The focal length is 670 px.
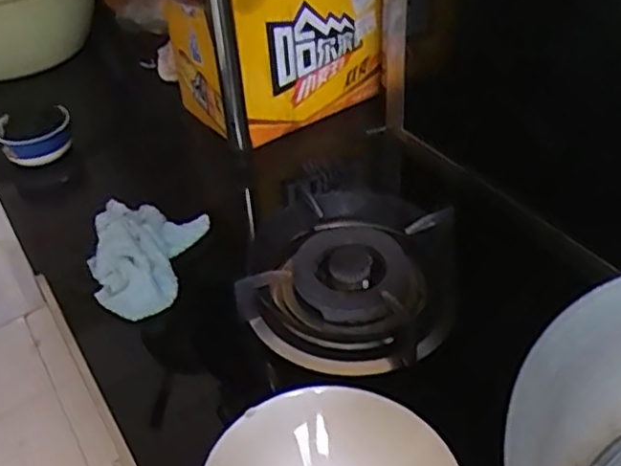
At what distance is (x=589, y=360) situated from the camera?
419 mm

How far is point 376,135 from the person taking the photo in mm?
963

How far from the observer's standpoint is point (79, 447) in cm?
175.8

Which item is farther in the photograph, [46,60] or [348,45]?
[46,60]

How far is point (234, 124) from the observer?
0.855 meters

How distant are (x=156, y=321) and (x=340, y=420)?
4.048 ft

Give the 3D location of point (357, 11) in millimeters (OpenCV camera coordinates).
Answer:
(64, -303, 925)

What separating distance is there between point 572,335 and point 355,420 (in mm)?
187

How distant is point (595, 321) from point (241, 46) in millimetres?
548

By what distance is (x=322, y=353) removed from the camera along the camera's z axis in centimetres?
66.2

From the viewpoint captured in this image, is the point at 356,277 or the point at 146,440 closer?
the point at 356,277

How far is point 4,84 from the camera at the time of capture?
115.4 cm

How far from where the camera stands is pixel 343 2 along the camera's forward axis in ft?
2.967

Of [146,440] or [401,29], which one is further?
[146,440]

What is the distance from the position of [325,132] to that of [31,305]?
1.268 meters

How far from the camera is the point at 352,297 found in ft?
2.268

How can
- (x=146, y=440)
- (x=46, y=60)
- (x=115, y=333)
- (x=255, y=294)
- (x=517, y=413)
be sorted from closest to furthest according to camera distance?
(x=517, y=413) < (x=255, y=294) < (x=46, y=60) < (x=115, y=333) < (x=146, y=440)

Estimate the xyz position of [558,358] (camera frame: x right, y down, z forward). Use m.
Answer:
(0.143, 0.073, 0.398)

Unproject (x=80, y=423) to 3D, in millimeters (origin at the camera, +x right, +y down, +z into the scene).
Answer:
(-611, 507, 1748)

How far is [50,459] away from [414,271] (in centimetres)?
142.6

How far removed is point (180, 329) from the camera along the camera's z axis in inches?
68.69

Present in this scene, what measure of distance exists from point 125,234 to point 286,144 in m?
0.316

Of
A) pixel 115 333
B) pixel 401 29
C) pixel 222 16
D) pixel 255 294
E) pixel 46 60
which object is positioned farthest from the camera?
pixel 115 333
